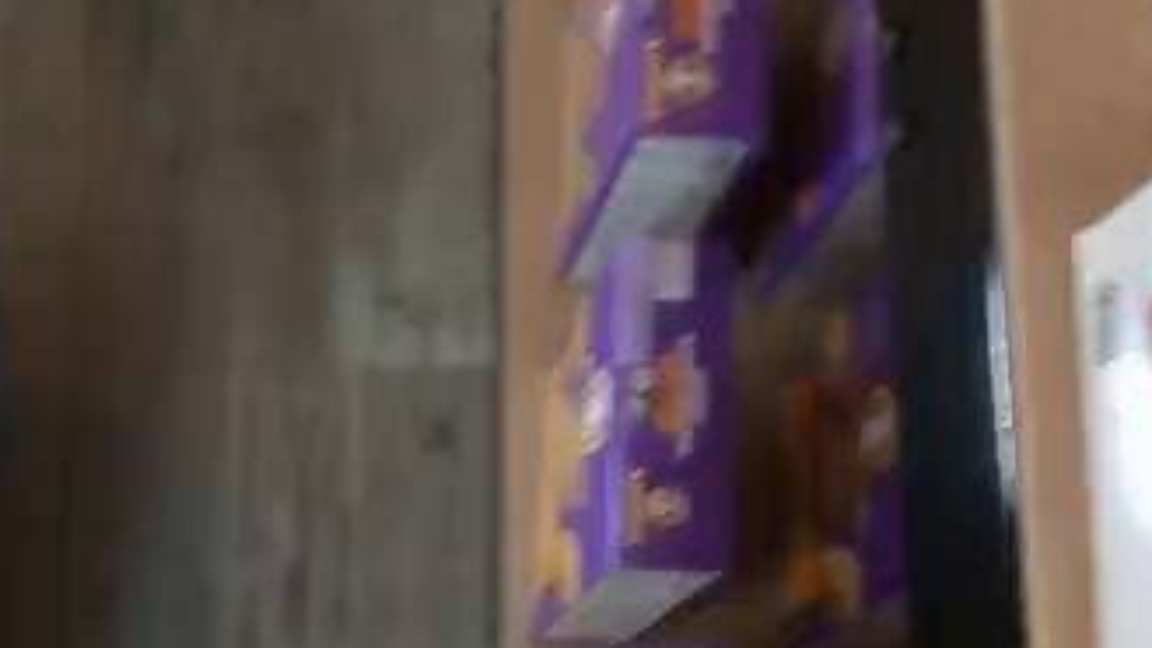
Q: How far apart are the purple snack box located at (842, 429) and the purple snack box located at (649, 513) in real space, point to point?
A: ~150 mm
